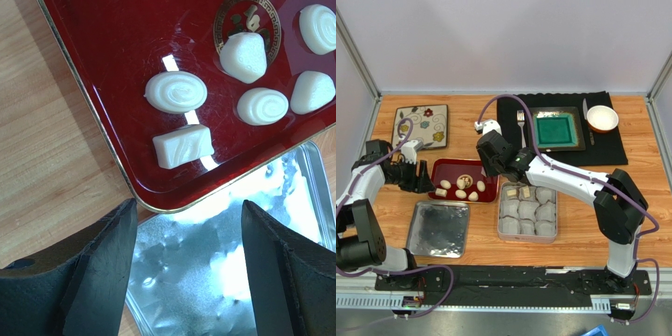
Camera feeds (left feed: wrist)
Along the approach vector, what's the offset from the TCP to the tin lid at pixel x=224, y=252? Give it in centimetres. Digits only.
2.4
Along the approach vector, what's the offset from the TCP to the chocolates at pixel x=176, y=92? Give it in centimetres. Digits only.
7.2
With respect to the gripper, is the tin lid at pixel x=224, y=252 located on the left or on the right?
right
